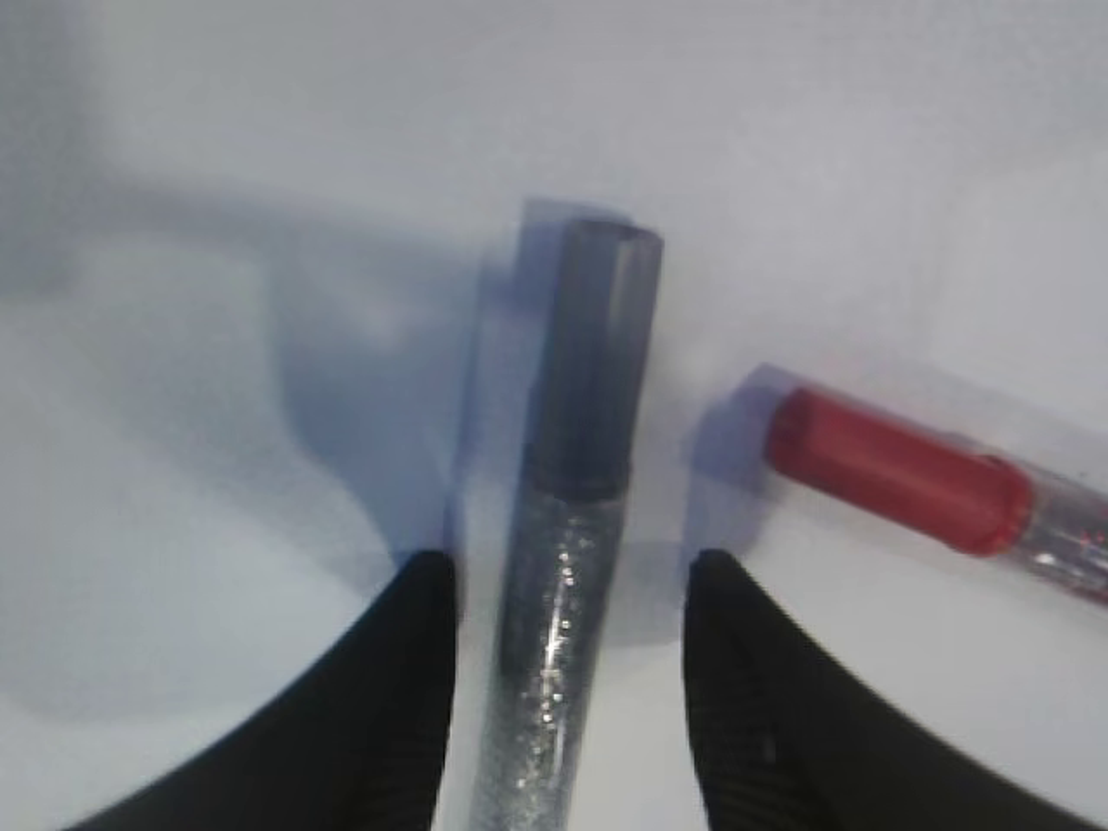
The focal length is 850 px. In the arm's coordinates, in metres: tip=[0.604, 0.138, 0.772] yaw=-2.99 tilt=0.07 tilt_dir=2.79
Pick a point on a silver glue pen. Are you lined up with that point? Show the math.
Silver glue pen: pixel (563, 570)
Where the gripper would land: (571, 611)
Offset right in the image ~ -0.002 m
Offset up in the image ~ 0.013 m
Image right, in the arm's axes = (cos(yaw), sin(yaw)) = (cos(-2.99), sin(-2.99)) = (-0.989, -0.151)
Image up, in the arm's axes = (-sin(yaw), cos(yaw)) = (0.151, -0.989)
Move = offset right * image right + offset up * image up = -0.002 * (-0.989, -0.151) + 0.013 * (0.151, -0.989) = (0.004, -0.013) m
New position = tip + move = (0.604, 0.138) + (0.004, -0.013) = (0.608, 0.125) m
Distance to move = sqrt(0.004**2 + (-0.013)**2) = 0.014 m
Lined up (within 0.02 m)? 0.014 < 0.02, so yes
